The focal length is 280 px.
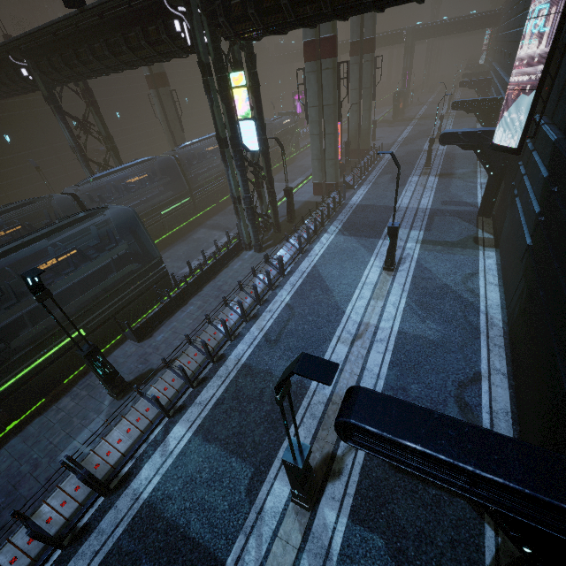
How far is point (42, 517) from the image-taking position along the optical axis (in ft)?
23.6

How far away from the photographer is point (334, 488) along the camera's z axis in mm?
7367

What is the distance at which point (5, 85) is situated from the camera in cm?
1925

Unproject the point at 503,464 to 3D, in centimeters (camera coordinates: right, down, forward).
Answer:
(249, 205, 319)

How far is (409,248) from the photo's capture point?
52.0 feet

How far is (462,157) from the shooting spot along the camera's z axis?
1070 inches

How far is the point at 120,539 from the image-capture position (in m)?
7.10

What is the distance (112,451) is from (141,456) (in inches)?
32.3

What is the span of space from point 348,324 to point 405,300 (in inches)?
116

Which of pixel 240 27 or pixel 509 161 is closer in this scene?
pixel 240 27

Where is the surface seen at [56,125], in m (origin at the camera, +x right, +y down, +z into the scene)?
(-23.51, -16.36, 29.33)

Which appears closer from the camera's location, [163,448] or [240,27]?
[163,448]

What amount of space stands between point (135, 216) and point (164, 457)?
9995mm

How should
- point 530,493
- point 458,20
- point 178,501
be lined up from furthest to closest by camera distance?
point 458,20 → point 178,501 → point 530,493

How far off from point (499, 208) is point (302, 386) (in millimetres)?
16039

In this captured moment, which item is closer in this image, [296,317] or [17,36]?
[296,317]

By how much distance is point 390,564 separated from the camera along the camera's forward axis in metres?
6.14

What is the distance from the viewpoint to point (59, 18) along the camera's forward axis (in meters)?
12.9

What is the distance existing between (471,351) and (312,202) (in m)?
16.4

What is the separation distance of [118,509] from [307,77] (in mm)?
24017

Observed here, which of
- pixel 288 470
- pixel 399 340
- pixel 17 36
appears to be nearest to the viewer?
pixel 288 470

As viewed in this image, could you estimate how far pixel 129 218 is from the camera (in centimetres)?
1338

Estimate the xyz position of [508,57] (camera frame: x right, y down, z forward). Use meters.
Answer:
(20.19, -20.19, 25.28)
